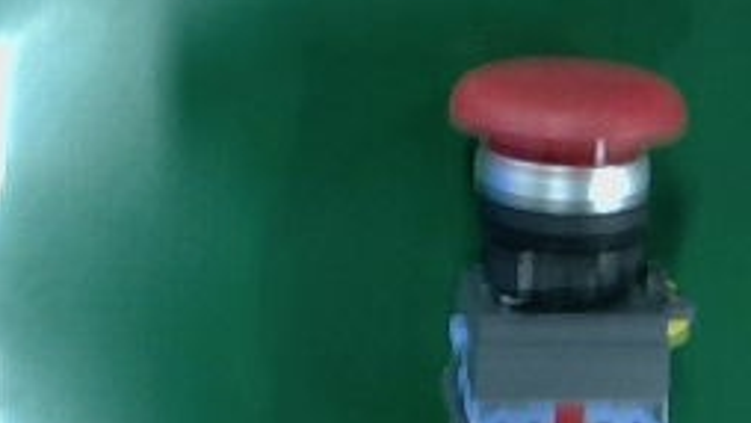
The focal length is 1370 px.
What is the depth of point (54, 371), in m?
0.260
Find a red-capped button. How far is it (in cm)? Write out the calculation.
Location: (536, 110)
Edge pixels: (450, 110), (684, 110)
Span in pixels = 684 − 450 = 234 px
True span ≈ 4.2 cm
Distance = focal length × true span / span in pixels = 1370 × 4.2 / 234 = 24.6 cm
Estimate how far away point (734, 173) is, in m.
0.255
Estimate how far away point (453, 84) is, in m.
0.253
